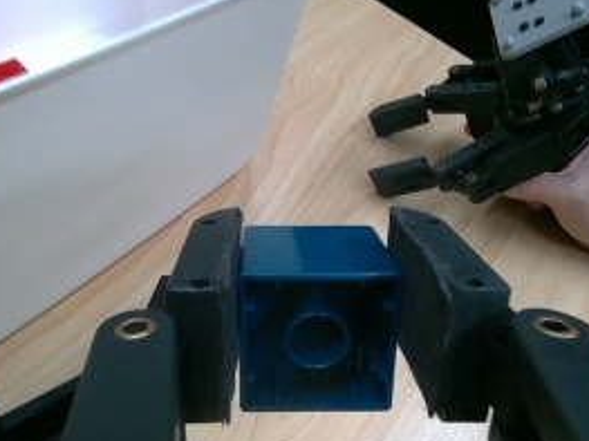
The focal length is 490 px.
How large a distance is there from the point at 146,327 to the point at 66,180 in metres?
0.117

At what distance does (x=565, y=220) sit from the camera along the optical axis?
32.2 centimetres

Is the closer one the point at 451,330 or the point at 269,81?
the point at 451,330

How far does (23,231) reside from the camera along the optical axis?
0.550 feet

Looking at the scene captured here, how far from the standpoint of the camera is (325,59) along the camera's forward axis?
0.413 metres

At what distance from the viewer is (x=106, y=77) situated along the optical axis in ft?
0.476

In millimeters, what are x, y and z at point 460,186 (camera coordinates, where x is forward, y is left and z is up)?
(301, -100, 20)

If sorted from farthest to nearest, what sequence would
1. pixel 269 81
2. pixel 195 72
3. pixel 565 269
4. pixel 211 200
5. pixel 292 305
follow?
pixel 565 269
pixel 211 200
pixel 269 81
pixel 195 72
pixel 292 305

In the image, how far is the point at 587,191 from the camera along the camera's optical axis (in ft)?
1.008

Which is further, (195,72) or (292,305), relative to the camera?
(195,72)

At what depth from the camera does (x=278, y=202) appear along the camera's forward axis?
0.312 meters

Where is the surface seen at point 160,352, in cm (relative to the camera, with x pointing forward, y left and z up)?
(6.3, 1.8, -1.8)

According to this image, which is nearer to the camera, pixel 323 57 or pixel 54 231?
pixel 54 231

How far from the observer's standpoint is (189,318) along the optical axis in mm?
73

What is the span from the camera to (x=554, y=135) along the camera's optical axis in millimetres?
278

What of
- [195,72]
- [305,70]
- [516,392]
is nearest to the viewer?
[516,392]

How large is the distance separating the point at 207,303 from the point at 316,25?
41.2cm

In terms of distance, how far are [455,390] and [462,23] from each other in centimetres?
99.4

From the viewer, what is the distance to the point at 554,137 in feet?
0.915

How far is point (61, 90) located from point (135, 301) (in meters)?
0.142

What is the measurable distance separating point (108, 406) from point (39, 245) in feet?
0.491

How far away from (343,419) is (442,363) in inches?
7.25

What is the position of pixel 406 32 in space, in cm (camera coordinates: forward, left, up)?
(47.3, -10.7, 18.1)
